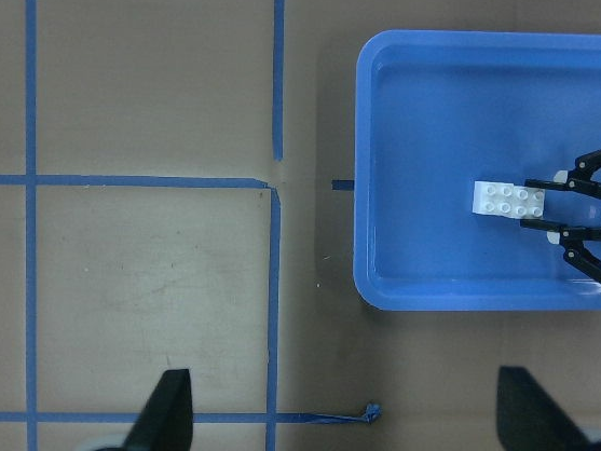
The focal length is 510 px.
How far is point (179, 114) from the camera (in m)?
0.484
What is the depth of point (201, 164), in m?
0.491
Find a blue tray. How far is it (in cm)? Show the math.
Pixel: (460, 108)
Edges: (502, 33), (502, 309)
Size in the image = 309 - 33 = 276 px
Real size ≈ 25.6 cm
Distance from the camera = focal length * real size / size in the image = 510 * 25.6 / 276 = 47.3 cm
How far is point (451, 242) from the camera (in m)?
0.509
